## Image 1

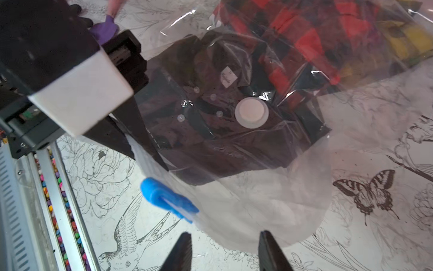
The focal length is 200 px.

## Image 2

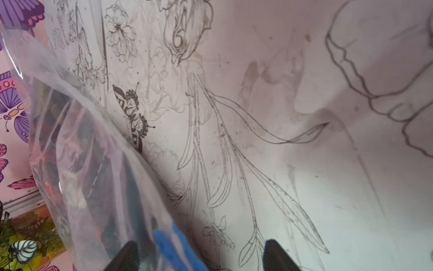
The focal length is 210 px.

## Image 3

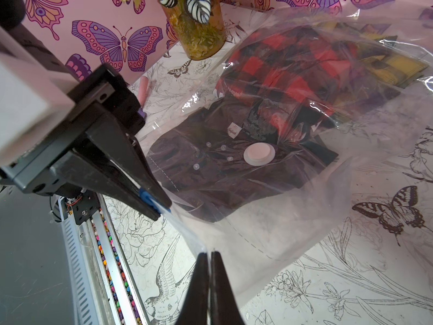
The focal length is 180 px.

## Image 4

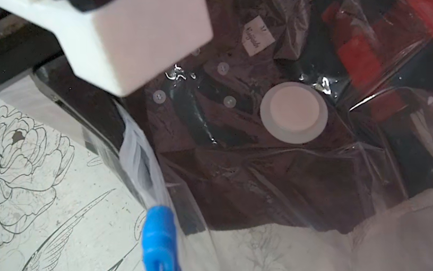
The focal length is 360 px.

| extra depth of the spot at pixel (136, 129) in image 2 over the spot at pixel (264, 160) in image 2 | 0.10 meters |
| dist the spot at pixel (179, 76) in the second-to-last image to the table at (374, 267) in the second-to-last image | 0.63 meters |
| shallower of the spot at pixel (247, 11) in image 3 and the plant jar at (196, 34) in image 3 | the plant jar at (196, 34) in image 3 |
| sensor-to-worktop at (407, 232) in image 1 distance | 0.27 meters |
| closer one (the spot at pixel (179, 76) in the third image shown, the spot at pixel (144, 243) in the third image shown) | the spot at pixel (144, 243) in the third image shown |
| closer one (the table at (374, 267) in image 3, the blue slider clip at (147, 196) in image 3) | the blue slider clip |
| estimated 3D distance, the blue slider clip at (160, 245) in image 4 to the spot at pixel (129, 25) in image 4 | 0.06 meters |
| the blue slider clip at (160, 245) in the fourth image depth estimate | 0.10 meters |
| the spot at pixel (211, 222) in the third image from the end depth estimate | 0.19 meters |
